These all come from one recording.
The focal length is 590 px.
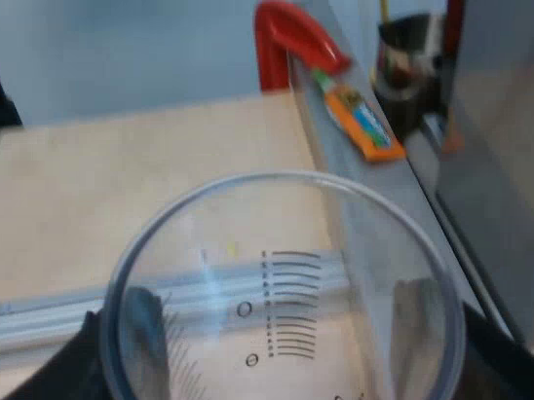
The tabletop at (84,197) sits 462 mm from the camera.
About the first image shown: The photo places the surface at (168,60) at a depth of 1079 mm.
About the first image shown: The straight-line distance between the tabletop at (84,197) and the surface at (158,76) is 679 mm.
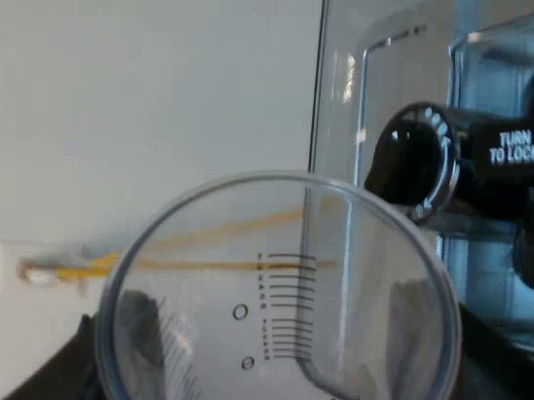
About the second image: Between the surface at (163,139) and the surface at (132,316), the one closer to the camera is the surface at (132,316).
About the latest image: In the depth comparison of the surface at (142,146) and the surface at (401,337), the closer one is the surface at (401,337).
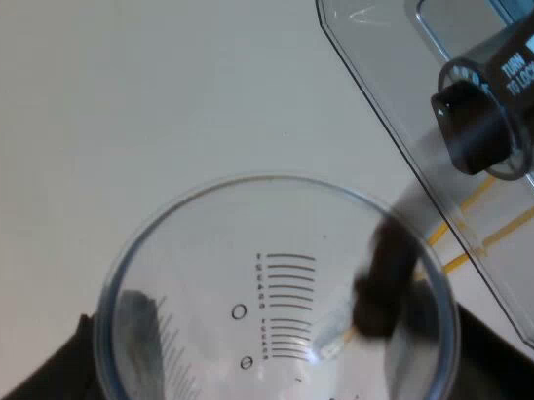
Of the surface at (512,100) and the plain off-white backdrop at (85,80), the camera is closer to the surface at (512,100).
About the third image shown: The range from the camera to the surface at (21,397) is 78 mm.
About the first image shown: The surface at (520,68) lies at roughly 236 mm from the camera.
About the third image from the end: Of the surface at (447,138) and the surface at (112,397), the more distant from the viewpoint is the surface at (447,138).
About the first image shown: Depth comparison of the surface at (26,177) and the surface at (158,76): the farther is the surface at (158,76).
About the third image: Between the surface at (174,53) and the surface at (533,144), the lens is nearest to the surface at (533,144).
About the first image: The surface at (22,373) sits 340 mm from the camera.
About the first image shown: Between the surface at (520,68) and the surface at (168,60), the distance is 911 mm.
